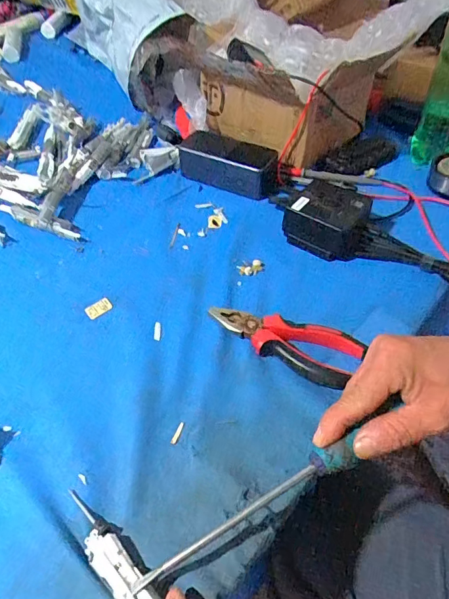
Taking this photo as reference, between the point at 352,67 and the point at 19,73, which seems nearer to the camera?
the point at 352,67

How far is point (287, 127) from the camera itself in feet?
1.90

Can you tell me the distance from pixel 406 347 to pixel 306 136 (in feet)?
1.21

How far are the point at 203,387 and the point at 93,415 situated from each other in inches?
3.88

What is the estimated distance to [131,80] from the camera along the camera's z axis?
65.3 centimetres

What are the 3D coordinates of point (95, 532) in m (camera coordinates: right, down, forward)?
(-0.089, 0.160, 0.300)

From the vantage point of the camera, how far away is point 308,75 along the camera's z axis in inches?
25.64

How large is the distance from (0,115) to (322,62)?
1.748 feet

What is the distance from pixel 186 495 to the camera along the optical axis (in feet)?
1.09

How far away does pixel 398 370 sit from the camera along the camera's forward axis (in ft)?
0.95

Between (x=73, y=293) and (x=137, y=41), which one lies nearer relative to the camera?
(x=73, y=293)

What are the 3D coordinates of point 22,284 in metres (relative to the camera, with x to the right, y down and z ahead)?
(-0.226, -0.017, 0.490)

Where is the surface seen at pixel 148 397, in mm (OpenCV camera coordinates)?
(-67, 87, 389)

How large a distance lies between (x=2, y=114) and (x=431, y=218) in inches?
27.71

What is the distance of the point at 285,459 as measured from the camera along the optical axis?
13.60 inches

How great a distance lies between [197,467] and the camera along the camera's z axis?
0.34 meters

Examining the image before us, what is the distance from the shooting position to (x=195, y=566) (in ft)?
0.97

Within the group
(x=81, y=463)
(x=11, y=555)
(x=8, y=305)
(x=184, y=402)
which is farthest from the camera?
(x=8, y=305)

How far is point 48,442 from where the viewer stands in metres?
0.36

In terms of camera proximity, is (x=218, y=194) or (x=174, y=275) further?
(x=218, y=194)

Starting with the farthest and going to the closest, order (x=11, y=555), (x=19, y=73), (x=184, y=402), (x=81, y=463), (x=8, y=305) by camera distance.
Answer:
(x=19, y=73)
(x=8, y=305)
(x=184, y=402)
(x=81, y=463)
(x=11, y=555)

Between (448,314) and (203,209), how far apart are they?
12.38 inches

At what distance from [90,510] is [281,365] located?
0.637 ft
